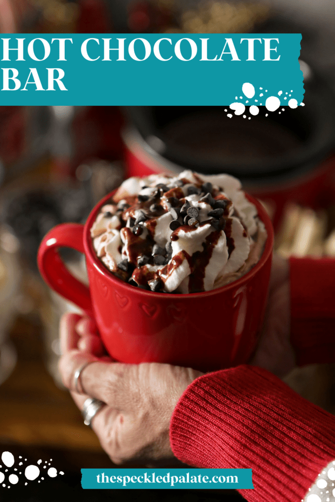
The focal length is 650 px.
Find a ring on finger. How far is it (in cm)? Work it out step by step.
Pixel: (90, 410)
Edges: (84, 423), (96, 399)
Size in pixels = sqrt((96 - 84)^2 + (423 - 399)^2) = 27 px
Actual size: about 1.7 cm
Distance from the camera = focal length * actual size / size in pixels = 650 * 1.7 / 27 = 40.9 cm
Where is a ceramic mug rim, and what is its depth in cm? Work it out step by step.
Pixel: (176, 295)
Edges: (86, 256), (267, 258)
Size in pixels = sqrt((267 - 86)^2 + (258 - 256)^2) = 181 px
Actual size: about 9.5 cm
Distance from the camera = focal length * actual size / size in pixels = 650 * 9.5 / 181 = 34.1 cm
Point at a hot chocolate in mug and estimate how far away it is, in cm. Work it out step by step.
Pixel: (162, 313)
Edges: (41, 273), (258, 332)
Size in pixels = sqrt((258 - 41)^2 + (332 - 273)^2) = 225 px
Actual size: about 12.0 cm
Distance from the camera = focal length * actual size / size in pixels = 650 * 12.0 / 225 = 34.7 cm
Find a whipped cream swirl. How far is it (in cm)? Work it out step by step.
Pixel: (180, 232)
Edges: (90, 234), (264, 231)
Size in pixels = sqrt((264 - 90)^2 + (234 - 231)^2) = 174 px
Actual size: about 8.9 cm
Distance from the camera = focal length * actual size / size in pixels = 650 * 8.9 / 174 = 33.2 cm
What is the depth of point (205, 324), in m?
0.33
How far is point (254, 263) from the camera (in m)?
0.34
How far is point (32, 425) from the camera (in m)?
0.52
